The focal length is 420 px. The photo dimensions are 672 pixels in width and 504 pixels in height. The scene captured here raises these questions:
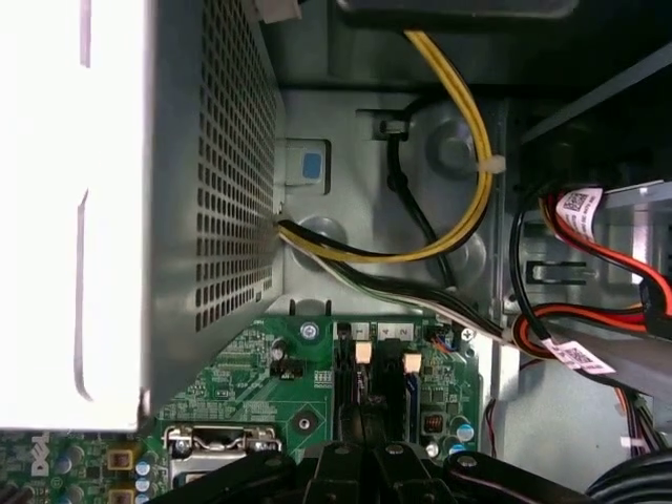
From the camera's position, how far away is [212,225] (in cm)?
7.7

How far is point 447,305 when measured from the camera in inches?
7.38

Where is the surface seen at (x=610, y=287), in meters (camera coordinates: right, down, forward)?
(0.133, 0.014, 0.199)

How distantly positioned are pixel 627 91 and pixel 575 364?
0.280 ft

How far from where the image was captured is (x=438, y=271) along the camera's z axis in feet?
0.669

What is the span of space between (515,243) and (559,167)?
0.043m

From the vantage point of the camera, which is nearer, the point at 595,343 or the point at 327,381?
the point at 595,343

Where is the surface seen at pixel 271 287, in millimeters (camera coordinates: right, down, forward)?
(-25, 11, 162)

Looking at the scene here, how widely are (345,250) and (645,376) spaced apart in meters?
0.104

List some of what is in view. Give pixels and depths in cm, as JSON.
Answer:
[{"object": "perforated power supply", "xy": [227, 168], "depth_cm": 8.7}]

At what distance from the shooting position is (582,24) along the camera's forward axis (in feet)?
0.429

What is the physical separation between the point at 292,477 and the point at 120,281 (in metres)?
0.074

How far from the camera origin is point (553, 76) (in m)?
0.172

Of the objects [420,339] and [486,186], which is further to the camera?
[420,339]

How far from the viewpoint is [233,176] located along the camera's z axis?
95mm

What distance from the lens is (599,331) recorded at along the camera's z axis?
14.7cm

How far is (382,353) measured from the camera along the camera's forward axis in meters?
0.186

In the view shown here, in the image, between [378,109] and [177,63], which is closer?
[177,63]
